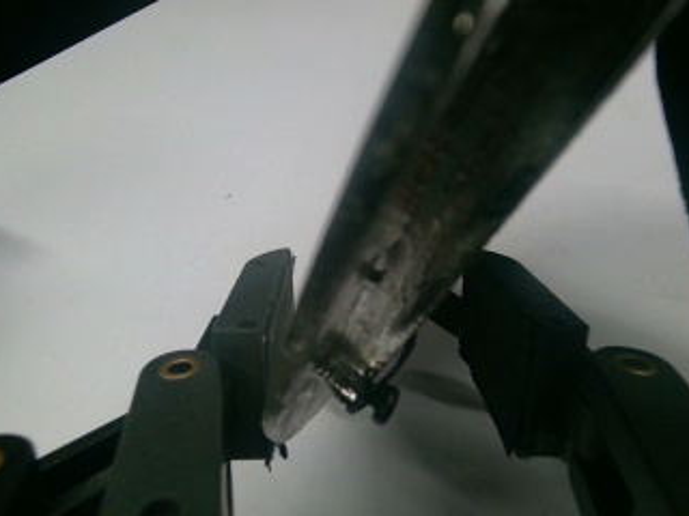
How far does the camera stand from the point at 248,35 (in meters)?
0.37

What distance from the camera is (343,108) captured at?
26.6 centimetres

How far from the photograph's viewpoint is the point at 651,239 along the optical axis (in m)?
0.17

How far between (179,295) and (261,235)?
0.138ft

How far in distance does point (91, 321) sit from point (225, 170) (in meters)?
0.10

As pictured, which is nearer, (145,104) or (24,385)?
(24,385)

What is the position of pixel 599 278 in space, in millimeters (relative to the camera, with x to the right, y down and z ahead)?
(89, 7, 163)

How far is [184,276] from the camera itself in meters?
0.19

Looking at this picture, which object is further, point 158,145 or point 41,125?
point 41,125

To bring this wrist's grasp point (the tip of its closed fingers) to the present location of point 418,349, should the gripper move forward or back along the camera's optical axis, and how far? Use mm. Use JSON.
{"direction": "forward", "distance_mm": 41}

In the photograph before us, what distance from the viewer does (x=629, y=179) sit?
7.61 inches

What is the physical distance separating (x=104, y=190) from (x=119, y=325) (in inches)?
3.94

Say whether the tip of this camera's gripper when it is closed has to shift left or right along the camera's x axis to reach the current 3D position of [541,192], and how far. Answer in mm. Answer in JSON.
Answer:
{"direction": "right", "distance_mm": 74}

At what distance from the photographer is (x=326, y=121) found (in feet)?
0.85

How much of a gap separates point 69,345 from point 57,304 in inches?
1.03

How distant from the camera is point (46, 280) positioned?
0.20 meters

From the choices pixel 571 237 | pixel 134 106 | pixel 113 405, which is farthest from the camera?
pixel 134 106

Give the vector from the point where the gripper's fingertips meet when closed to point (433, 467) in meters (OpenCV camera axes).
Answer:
(0.017, 0.051, 0.015)

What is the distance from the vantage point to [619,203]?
0.19 m

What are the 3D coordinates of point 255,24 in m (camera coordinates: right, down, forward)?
(-0.074, -0.193, 0.384)

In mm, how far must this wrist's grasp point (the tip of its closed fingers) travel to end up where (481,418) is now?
56

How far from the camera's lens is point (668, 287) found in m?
0.16

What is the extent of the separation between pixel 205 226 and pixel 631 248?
17.2cm

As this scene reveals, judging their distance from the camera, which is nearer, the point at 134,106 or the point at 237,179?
the point at 237,179

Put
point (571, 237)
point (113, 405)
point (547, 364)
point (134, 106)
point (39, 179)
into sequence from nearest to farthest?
1. point (547, 364)
2. point (113, 405)
3. point (571, 237)
4. point (39, 179)
5. point (134, 106)

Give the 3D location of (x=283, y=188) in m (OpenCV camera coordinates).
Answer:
(-0.029, -0.033, 0.222)
